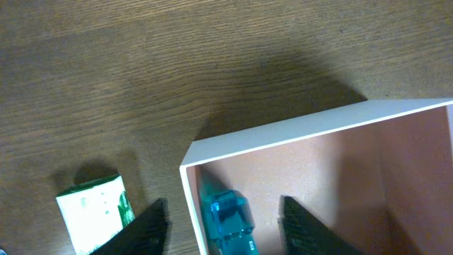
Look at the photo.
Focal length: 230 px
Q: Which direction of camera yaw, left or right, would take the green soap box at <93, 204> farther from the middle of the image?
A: right
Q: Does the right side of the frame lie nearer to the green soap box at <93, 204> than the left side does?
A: no
